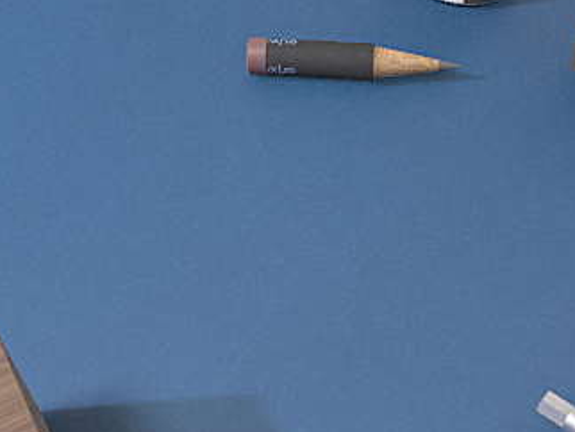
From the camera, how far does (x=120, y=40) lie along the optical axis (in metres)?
0.436

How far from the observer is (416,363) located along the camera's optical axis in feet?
0.947

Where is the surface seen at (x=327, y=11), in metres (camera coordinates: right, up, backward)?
(0.022, 0.112, -0.447)

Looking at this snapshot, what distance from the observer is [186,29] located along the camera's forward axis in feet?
1.445

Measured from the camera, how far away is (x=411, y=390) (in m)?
0.281

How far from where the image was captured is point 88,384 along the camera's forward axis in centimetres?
29.1

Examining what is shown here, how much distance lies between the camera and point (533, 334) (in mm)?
294

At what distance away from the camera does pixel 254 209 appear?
0.346 metres

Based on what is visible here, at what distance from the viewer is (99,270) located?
0.327 m
